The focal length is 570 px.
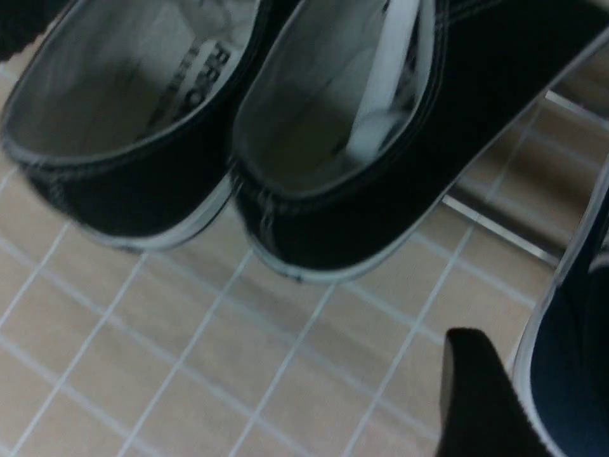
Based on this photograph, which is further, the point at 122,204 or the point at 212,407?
the point at 212,407

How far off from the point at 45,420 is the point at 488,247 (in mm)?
250

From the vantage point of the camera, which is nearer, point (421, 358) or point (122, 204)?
point (122, 204)

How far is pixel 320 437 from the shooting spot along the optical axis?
11.16 inches

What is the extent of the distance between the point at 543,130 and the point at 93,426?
0.29 m

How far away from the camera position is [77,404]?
308 millimetres

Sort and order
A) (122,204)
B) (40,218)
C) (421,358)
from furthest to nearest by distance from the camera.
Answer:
(40,218) → (421,358) → (122,204)

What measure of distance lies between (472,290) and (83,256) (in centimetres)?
21.7

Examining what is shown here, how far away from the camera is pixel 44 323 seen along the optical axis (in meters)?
0.33

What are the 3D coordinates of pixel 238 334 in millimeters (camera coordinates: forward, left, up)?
(306, 35, -56)

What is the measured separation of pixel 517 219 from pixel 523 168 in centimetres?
2.9

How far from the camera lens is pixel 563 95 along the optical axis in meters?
0.31

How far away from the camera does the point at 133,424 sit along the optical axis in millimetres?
300

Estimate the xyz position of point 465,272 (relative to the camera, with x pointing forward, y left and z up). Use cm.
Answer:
(29.6, -8.4, -2.3)

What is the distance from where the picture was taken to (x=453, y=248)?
301mm

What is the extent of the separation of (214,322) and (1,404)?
0.400 feet

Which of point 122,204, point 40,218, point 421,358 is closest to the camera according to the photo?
point 122,204

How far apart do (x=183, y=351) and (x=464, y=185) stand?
175 mm

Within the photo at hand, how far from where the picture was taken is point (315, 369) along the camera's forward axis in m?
0.29

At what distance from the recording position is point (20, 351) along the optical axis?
0.32 m

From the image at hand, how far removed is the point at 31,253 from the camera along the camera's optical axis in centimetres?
34.0

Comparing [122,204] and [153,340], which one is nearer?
[122,204]

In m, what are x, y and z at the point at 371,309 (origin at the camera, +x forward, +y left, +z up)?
(0.298, -0.035, -0.042)
